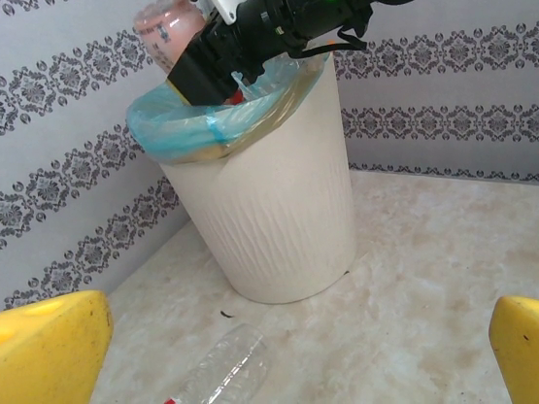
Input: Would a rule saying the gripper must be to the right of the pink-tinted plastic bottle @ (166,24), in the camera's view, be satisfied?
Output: yes
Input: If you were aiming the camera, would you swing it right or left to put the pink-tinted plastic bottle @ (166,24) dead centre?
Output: left
